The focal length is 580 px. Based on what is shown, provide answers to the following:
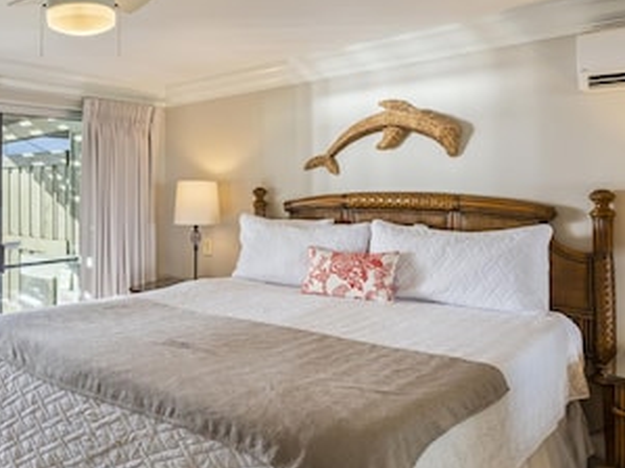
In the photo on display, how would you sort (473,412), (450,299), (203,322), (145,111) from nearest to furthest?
1. (473,412)
2. (203,322)
3. (450,299)
4. (145,111)

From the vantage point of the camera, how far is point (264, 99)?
4258mm

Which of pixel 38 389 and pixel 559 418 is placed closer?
pixel 38 389

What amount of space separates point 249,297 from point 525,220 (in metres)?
1.45

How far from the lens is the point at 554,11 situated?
10.2ft

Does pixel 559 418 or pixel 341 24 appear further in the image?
pixel 341 24

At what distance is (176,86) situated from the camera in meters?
4.59

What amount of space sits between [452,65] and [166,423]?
266 cm

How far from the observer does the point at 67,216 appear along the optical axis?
13.7 ft

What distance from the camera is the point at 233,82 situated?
4.28 m

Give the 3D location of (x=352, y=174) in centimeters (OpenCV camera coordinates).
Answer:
(22, -39, 389)

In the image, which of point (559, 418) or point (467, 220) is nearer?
point (559, 418)

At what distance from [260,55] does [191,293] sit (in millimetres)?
1629

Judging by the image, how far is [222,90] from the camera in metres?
4.39

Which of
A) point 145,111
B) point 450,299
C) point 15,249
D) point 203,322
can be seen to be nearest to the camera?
point 203,322

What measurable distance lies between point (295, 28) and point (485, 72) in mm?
1056

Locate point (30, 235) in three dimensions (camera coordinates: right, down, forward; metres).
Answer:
(-2.06, 0.02, 3.95)

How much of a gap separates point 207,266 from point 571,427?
2.61m

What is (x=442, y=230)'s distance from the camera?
339 cm

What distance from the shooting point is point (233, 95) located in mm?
4386

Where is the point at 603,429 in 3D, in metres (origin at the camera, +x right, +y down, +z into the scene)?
(1.26, 0.87, 3.13)

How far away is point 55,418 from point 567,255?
8.07ft

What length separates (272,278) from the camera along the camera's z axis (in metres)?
3.65
